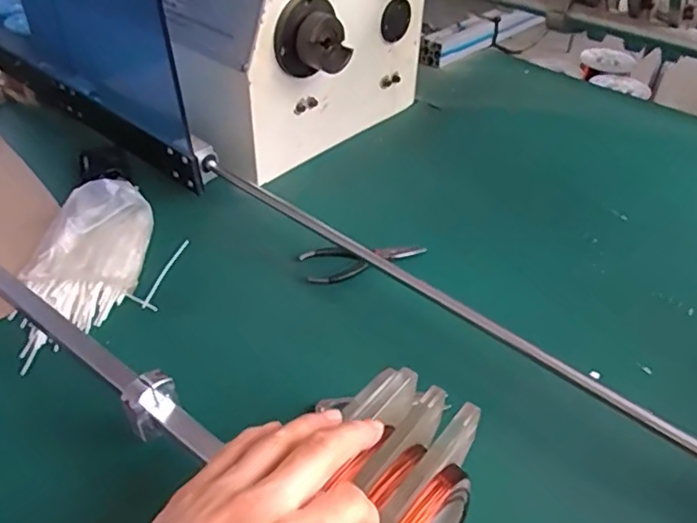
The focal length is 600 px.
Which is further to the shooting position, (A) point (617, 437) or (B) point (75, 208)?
(B) point (75, 208)

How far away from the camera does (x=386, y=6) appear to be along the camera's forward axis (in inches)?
29.22

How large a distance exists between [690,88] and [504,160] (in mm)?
1862

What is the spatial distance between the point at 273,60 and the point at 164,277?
254mm

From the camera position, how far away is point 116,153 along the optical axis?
0.71 m

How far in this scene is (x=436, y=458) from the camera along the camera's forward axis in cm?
31.4

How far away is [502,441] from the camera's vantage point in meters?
0.45

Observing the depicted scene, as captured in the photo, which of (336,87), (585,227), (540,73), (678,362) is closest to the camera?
(678,362)

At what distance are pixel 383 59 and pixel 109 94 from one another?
362 mm

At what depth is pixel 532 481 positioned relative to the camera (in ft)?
1.45

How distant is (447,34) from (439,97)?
192 millimetres

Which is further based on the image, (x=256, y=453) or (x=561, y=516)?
(x=561, y=516)

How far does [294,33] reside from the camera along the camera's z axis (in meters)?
0.63

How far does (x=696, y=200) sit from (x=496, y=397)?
50.5 cm

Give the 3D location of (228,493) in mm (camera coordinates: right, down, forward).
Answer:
(-49, 94, 241)

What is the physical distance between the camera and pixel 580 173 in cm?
76.5

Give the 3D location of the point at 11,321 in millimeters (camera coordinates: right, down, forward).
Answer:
(-298, 53, 530)

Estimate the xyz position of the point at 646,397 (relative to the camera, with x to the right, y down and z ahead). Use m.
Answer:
(0.246, 0.113, 0.490)

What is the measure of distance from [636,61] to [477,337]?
233.8cm

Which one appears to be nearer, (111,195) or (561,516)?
(561,516)

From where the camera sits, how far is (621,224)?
26.37 inches

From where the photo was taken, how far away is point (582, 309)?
56.1cm

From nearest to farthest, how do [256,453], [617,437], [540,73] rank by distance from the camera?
[256,453] < [617,437] < [540,73]
